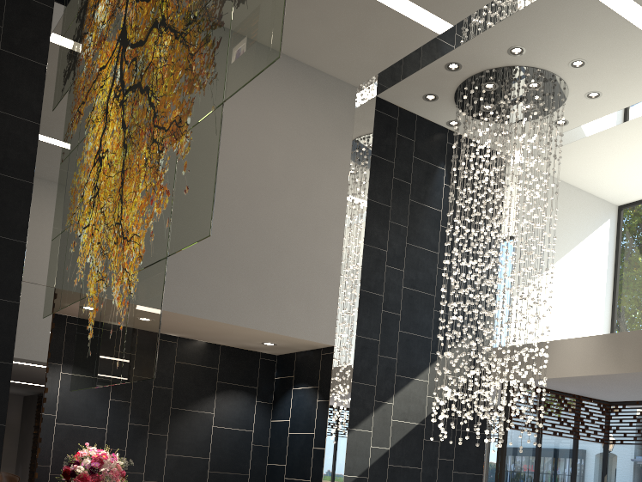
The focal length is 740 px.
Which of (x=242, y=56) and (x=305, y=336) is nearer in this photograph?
(x=242, y=56)

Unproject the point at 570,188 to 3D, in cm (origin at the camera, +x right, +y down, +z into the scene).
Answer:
(373, -74, 1167)

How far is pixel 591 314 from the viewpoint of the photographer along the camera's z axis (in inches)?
453

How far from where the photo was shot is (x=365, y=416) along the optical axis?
342 inches

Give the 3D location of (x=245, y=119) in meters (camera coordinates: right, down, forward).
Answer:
(-0.82, -1.26, 8.57)

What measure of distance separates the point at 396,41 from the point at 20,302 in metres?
4.77

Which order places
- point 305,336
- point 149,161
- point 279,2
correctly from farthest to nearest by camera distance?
1. point 305,336
2. point 149,161
3. point 279,2

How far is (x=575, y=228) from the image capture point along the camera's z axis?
1159 cm

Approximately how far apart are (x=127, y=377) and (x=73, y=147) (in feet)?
7.58

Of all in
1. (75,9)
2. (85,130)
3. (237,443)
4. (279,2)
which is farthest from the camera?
(237,443)

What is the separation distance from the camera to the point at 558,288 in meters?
11.1

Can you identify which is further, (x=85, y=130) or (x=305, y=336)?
(x=305, y=336)

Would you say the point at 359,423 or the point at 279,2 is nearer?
the point at 279,2

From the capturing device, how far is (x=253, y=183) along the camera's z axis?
8.46 metres

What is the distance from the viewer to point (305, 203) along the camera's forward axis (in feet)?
28.9

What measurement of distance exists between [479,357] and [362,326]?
4.80 ft

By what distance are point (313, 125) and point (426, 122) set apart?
5.88 feet

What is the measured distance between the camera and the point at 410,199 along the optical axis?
9.76 meters

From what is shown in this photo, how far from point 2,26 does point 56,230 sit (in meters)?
2.78

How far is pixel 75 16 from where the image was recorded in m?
6.01

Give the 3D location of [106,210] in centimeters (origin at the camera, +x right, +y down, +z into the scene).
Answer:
(-124, -16, 443)

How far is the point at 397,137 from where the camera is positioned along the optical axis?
387 inches

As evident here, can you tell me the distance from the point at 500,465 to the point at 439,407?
1.36 metres
